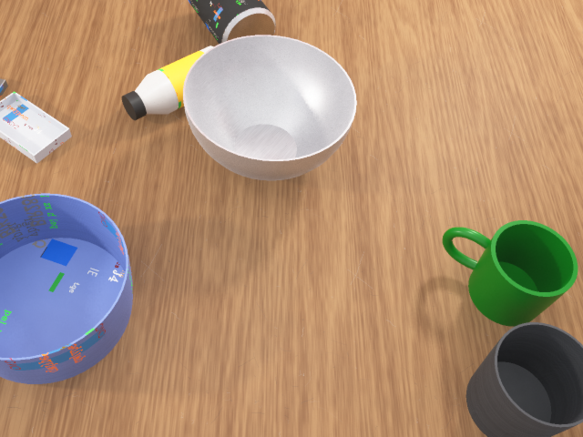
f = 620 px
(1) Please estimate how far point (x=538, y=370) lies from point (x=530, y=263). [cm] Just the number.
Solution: 11.4
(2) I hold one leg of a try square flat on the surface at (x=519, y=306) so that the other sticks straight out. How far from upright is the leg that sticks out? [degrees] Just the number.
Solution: 88
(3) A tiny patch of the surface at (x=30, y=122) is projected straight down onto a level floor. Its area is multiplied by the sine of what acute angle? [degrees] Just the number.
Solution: 90
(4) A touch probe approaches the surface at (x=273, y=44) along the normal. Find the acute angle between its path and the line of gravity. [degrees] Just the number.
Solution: 85
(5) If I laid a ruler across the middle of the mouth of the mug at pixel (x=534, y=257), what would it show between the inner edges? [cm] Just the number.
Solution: 7.3
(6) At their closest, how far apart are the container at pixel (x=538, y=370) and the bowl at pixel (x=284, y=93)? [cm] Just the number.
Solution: 23.3
